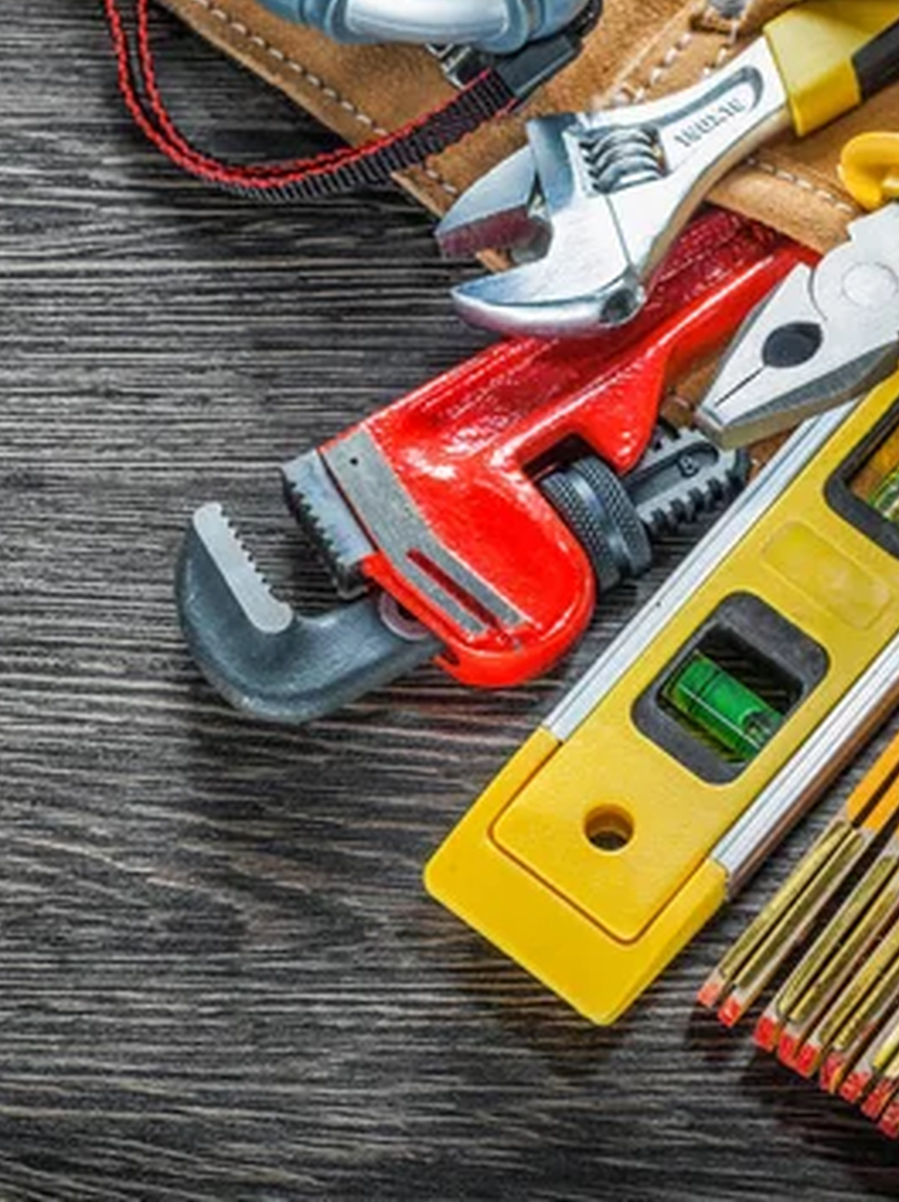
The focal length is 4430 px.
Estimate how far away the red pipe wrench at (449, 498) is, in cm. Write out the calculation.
Edge pixels: (181, 623), (805, 259)
True size parallel to the image plane ≈ 12.6 cm
Size in the image = √((805 − 181)² + (623 − 259)²) = 722 px
Distance = focal length × true size / size in the image = 4430 × 12.6 / 722 = 77.3 cm
